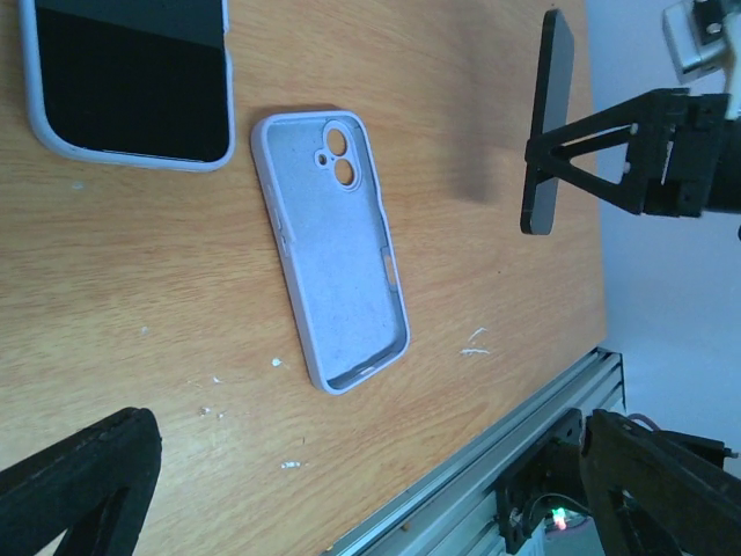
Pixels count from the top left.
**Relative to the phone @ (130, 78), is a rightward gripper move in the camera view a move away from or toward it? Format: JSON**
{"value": "away from"}

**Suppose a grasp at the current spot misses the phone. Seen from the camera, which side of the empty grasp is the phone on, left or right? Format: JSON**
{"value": "left"}

